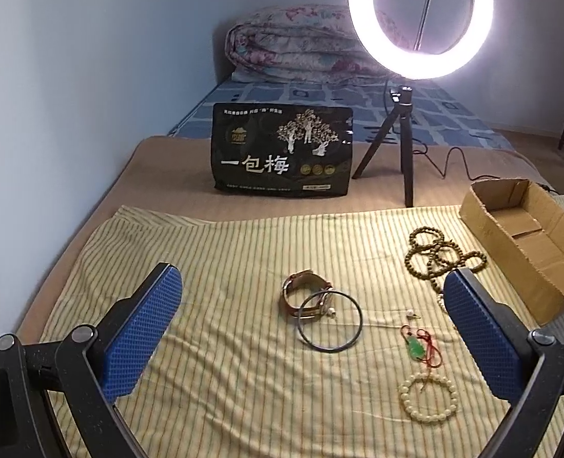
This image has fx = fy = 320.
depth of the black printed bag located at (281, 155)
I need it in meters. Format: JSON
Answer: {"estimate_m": 0.506}
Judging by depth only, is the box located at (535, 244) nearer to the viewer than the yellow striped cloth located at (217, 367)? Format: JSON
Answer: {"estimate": false}
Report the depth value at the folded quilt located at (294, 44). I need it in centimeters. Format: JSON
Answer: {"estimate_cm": 108.0}
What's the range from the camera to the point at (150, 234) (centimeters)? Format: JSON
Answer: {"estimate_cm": 45.1}
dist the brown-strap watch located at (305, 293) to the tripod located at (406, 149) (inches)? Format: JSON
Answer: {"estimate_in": 11.8}
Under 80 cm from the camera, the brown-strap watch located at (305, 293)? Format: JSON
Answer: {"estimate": true}
